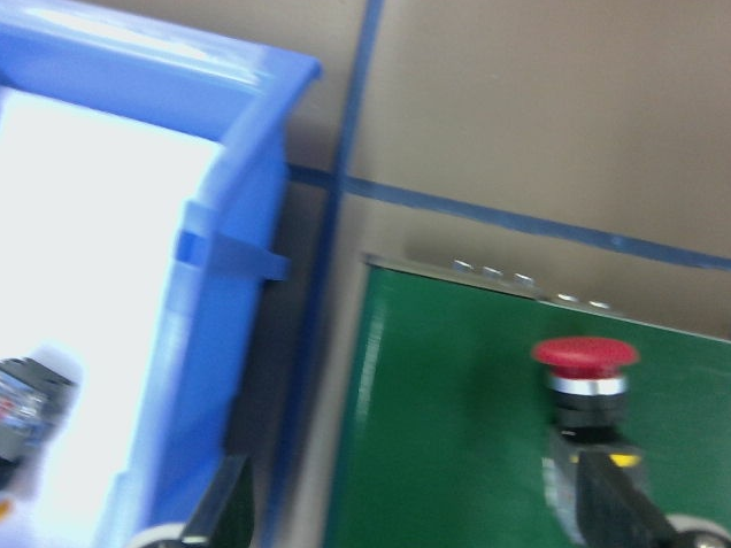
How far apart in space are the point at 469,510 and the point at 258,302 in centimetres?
16.1

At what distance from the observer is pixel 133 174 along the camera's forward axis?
0.975 ft

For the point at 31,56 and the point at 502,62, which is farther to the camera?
the point at 502,62

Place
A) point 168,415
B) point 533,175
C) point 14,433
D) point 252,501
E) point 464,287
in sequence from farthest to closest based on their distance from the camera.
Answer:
point 533,175
point 14,433
point 464,287
point 168,415
point 252,501

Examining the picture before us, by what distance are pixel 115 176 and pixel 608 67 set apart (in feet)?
0.95

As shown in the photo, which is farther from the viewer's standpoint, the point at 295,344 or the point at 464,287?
the point at 295,344

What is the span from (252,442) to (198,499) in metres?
0.06

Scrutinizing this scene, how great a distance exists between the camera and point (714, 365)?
9.32 inches

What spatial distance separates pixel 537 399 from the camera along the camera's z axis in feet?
0.79

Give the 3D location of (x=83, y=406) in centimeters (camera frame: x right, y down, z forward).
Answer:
(-15.5, 7.3, 29.4)

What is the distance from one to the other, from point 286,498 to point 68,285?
17.4 cm

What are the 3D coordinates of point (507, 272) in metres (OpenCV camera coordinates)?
(0.083, -0.001, 0.313)

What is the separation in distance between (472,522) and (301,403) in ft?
0.40

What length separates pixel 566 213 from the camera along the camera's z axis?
312 millimetres

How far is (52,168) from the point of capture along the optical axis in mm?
300

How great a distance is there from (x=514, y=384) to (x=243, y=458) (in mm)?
142

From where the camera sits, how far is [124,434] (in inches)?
11.50

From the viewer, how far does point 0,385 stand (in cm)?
26.7

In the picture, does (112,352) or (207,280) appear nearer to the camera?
(207,280)

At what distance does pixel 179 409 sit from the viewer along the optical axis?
19.7 cm

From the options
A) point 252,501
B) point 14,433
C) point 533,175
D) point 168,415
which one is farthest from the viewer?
point 533,175

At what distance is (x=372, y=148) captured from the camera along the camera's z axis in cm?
32.0

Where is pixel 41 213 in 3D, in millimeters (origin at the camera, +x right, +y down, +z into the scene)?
(-181, -34, 299)
